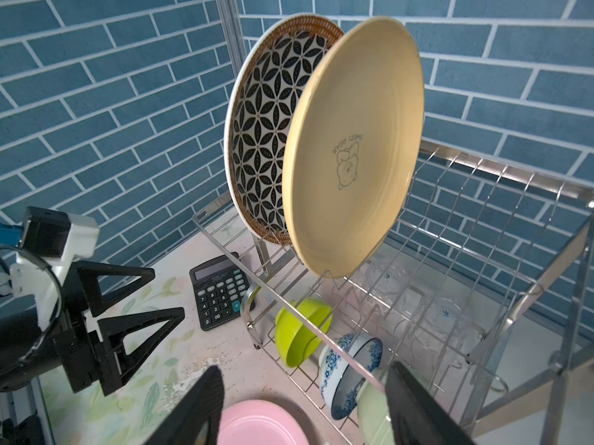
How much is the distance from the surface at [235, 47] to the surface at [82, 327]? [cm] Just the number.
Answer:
67.2
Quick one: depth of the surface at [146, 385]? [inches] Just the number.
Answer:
18.2
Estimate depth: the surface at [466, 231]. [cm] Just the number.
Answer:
51.1
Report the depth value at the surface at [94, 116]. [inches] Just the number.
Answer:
20.6
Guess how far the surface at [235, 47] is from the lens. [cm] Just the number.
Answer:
66.5
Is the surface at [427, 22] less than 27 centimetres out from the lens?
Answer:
No
